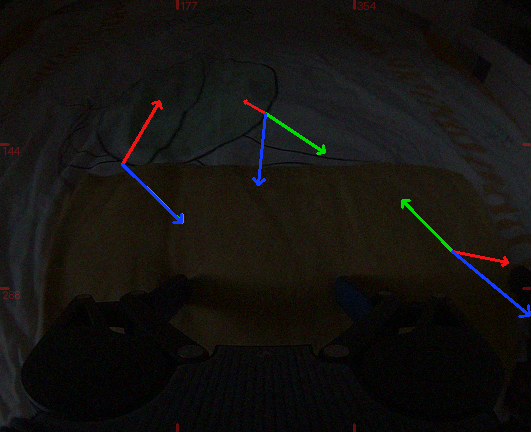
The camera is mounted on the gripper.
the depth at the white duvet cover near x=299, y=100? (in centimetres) 26.3
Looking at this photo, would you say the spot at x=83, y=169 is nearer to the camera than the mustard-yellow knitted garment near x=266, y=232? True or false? false
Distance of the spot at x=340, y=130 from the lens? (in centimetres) 23.6
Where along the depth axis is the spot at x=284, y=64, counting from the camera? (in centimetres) 32.2
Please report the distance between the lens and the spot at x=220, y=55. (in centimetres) 34.7
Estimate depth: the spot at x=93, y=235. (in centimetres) 14.9
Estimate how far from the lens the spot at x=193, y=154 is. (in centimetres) 21.6
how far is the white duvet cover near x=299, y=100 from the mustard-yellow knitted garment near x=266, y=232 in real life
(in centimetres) 18.6
